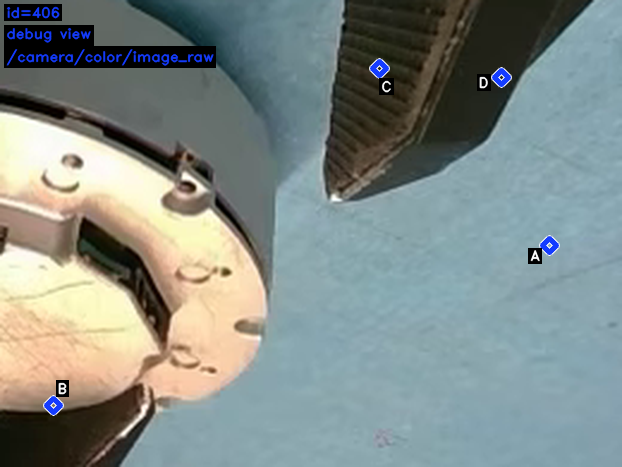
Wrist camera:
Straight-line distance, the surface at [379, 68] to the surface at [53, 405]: 10 centimeters.
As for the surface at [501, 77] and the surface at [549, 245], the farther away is the surface at [549, 245].
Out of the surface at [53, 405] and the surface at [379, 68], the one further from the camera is the surface at [53, 405].
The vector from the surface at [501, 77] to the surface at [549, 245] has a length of 13 centimeters.
